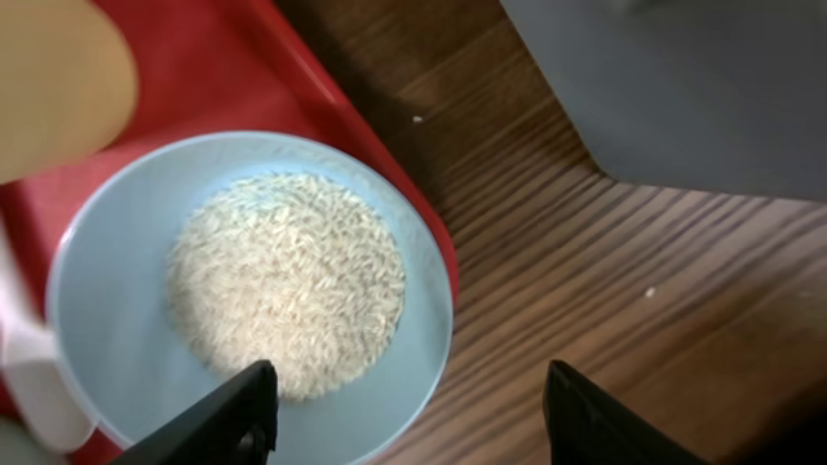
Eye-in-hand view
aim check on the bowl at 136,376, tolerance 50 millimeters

no

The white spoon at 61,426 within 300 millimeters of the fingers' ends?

yes

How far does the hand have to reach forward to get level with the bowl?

approximately 36 millimeters

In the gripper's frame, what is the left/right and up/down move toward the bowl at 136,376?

95 millimeters left; 35 millimeters down

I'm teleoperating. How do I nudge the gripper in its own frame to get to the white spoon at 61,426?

143 millimeters left; 73 millimeters down; 46 millimeters forward

